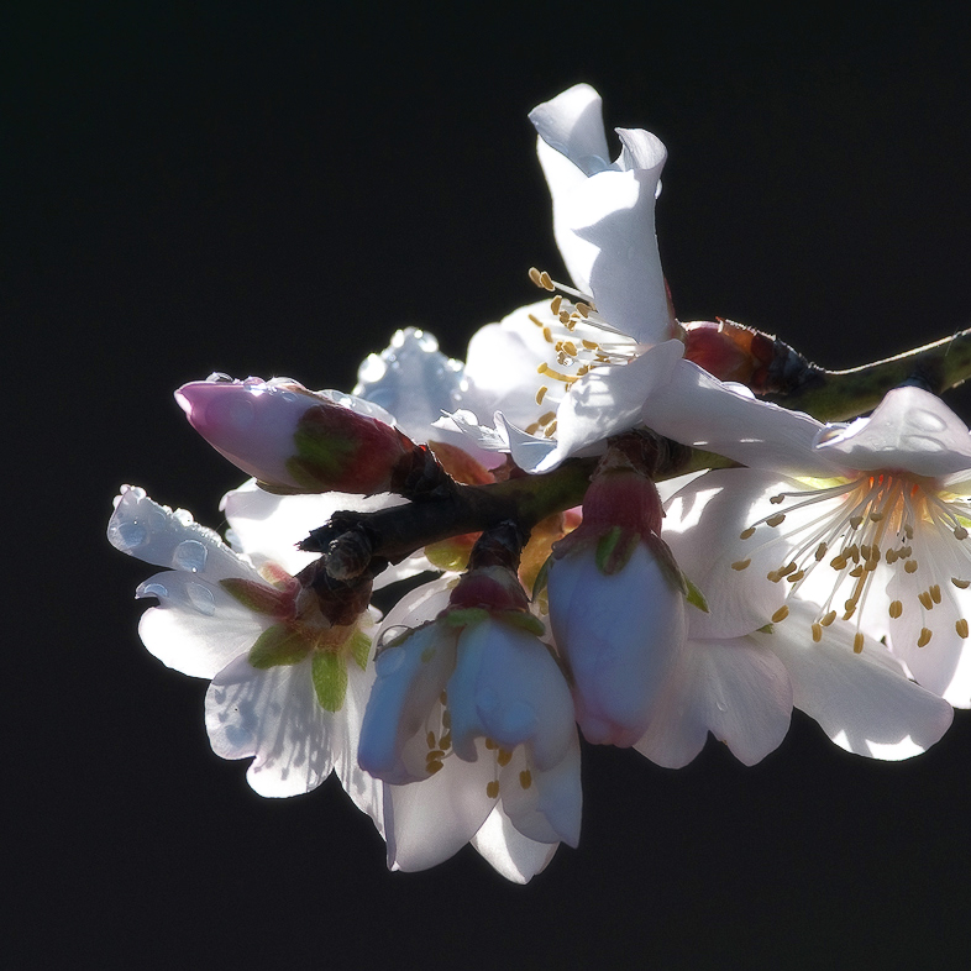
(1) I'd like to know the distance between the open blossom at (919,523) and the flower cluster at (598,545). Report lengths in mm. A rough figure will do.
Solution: The distance is about 31 millimeters.
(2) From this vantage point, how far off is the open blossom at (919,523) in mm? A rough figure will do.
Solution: Its depth is about 140 millimeters.
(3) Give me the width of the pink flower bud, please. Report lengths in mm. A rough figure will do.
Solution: 7 millimeters or so.
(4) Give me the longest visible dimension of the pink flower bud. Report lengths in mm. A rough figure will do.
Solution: Around 16 millimeters long.
